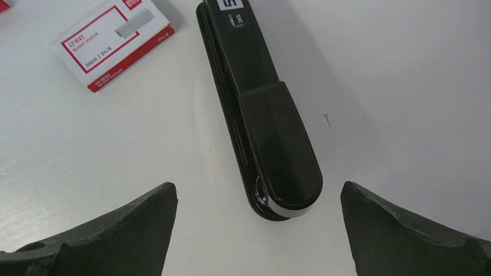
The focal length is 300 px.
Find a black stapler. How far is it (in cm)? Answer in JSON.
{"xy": [277, 158], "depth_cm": 14.6}
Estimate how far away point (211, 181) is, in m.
0.203
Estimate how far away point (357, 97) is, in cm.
21.5
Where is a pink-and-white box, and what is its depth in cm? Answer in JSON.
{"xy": [109, 40], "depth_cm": 19.2}
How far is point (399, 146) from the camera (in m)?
0.215
